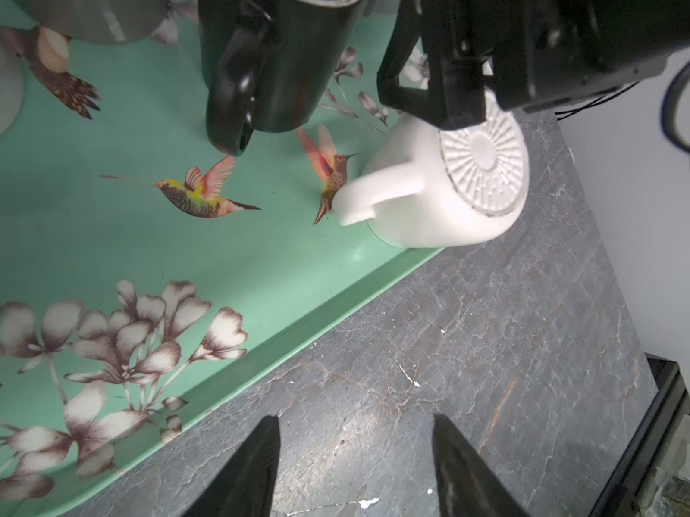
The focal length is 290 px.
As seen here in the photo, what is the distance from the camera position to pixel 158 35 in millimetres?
188

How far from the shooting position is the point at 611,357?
1.127 ft

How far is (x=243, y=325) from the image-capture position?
18.5 cm

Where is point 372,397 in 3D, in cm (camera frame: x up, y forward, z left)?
(-9.9, 21.7, -2.1)

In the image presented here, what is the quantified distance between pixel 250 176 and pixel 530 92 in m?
0.163

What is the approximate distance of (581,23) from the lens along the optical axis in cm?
9.4

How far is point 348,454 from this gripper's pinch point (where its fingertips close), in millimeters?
136

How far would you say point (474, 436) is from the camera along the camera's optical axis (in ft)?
0.815

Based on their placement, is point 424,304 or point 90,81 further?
point 424,304

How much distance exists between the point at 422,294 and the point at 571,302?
21.4 centimetres

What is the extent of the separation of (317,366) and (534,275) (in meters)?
0.255

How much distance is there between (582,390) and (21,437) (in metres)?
0.460

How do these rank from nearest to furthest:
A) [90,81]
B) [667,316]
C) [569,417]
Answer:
1. [90,81]
2. [569,417]
3. [667,316]

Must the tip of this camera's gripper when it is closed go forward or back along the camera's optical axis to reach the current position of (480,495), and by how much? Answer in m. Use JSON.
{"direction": "back", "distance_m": 0.034}

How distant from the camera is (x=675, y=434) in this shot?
0.375m

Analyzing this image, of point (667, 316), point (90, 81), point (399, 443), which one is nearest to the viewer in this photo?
point (90, 81)

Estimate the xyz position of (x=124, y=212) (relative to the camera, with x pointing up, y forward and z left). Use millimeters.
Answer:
(24, 169, 124)

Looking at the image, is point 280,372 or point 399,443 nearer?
point 280,372

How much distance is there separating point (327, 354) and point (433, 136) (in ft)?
0.488

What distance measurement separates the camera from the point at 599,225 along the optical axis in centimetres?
39.6

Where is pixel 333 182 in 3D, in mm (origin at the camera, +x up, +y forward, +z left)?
(54, 222, 9)

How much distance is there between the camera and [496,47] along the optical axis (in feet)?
0.311

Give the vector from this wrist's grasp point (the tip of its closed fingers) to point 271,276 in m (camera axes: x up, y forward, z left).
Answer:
(0.041, 0.102, 0.052)

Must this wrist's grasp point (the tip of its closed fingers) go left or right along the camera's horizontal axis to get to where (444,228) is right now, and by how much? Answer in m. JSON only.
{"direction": "right", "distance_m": 0.053}

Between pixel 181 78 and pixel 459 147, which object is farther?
pixel 181 78

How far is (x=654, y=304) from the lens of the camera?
39.0cm

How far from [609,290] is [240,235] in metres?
0.449
